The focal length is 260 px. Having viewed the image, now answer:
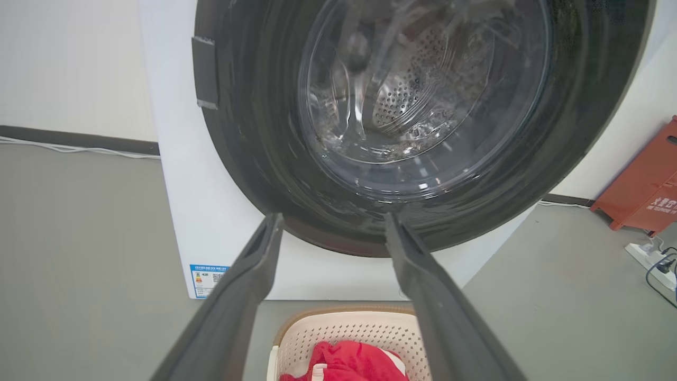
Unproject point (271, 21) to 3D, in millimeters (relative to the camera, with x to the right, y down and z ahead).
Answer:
(-63, -171, 245)

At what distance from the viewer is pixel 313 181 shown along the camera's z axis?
367 mm

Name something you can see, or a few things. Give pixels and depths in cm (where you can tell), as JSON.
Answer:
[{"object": "red stand", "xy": [642, 185]}, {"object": "basket", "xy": [348, 330], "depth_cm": 48.0}, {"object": "power strip", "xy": [653, 259]}]

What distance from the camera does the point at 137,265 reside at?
577 millimetres

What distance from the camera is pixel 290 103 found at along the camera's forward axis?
31.0 cm

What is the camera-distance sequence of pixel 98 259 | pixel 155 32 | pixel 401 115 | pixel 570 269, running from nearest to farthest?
pixel 155 32, pixel 401 115, pixel 98 259, pixel 570 269

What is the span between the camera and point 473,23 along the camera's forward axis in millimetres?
298

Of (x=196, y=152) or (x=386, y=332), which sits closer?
(x=196, y=152)

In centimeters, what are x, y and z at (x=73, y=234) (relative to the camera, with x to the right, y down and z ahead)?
(-62.8, 7.9, 59.7)

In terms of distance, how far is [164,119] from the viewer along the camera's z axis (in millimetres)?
309

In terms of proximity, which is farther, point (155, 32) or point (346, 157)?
point (346, 157)

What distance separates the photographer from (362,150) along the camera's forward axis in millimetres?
383

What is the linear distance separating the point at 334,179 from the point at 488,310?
629mm

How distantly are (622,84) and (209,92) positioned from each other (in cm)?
48.0

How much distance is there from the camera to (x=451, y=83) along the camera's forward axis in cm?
34.7

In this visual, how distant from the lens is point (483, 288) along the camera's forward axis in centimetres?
77.5

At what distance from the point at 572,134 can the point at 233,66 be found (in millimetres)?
446

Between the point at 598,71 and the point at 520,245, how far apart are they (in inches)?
34.49
